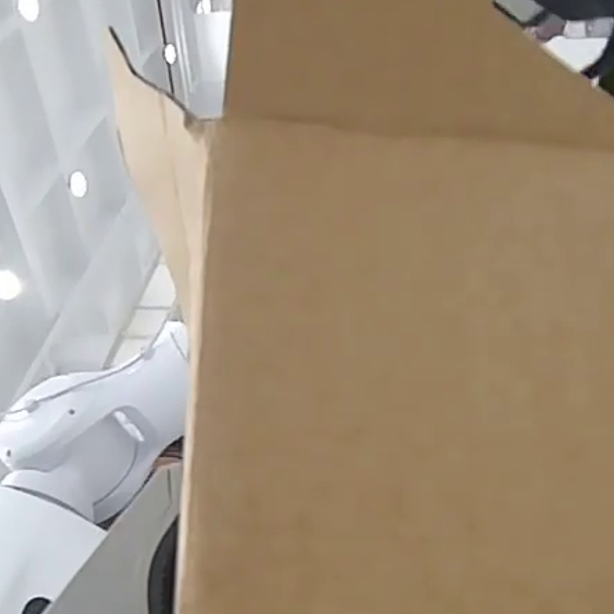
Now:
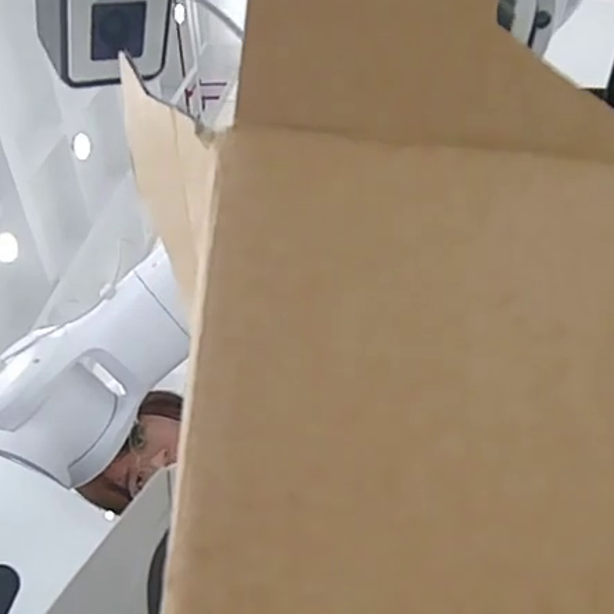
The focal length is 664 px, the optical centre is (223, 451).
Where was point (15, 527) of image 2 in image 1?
[51, 562]
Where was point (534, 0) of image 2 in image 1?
hidden
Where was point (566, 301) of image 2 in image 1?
moved
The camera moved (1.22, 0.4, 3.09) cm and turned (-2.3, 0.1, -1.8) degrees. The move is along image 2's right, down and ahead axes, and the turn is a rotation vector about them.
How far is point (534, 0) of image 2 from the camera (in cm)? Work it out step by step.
Same point in image 1: hidden, so can't triangulate
Estimated depth ≈ 19.8 cm
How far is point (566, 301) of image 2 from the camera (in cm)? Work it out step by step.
Same point in image 1: it moved, so can't triangulate
Estimated depth ≈ 8.2 cm
